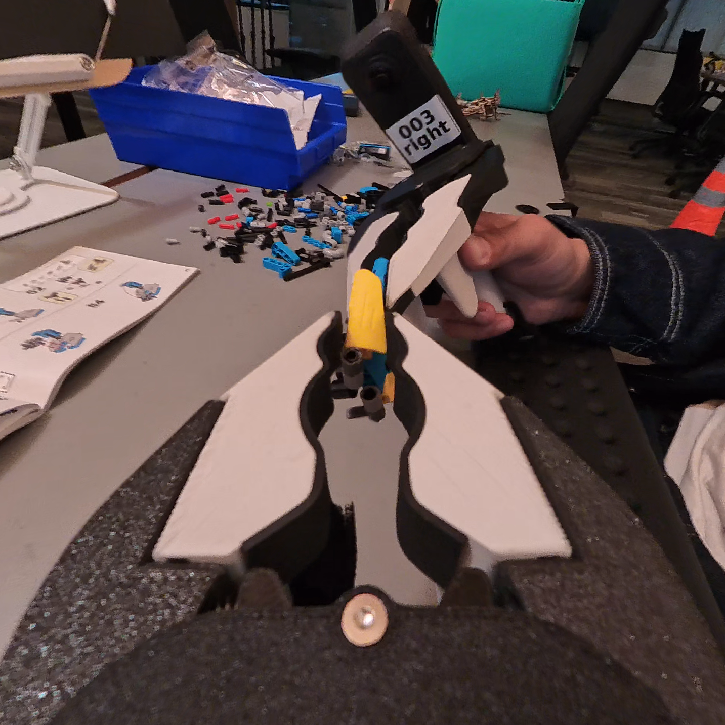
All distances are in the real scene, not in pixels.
Work out how far the spot at (167, 284) is from the spot at (184, 255). 2.4 inches
Of the spot at (382, 519) and the spot at (167, 284), which sits deeper in the scene? The spot at (167, 284)
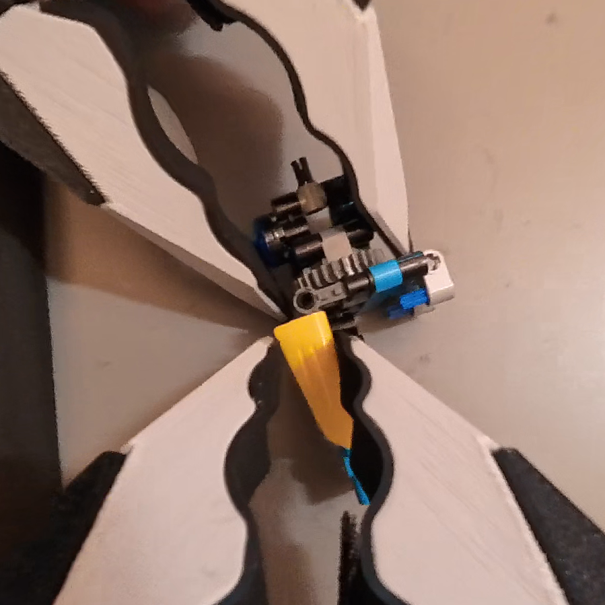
Work out how far the spot at (373, 542) is from the spot at (398, 455). 0.8 inches
Of the spot at (273, 543) and the spot at (398, 455), which sits deeper in the scene? The spot at (273, 543)
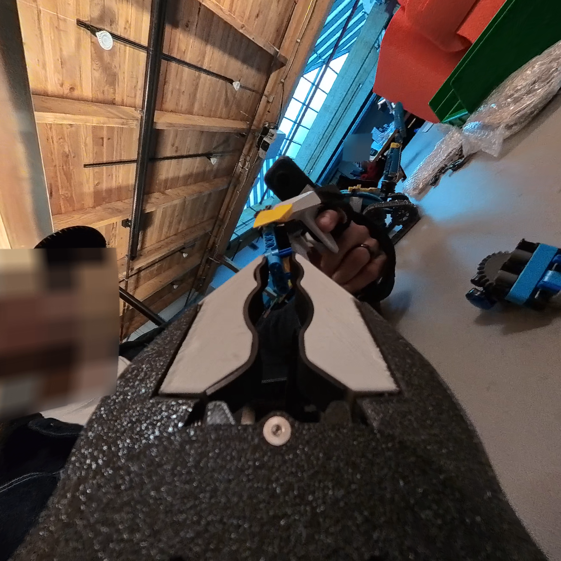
Work out how far the spot at (19, 501) is from the spot at (365, 20). 293.8 inches
Of the spot at (441, 87) and the spot at (265, 139), which sits deeper in the scene? The spot at (265, 139)
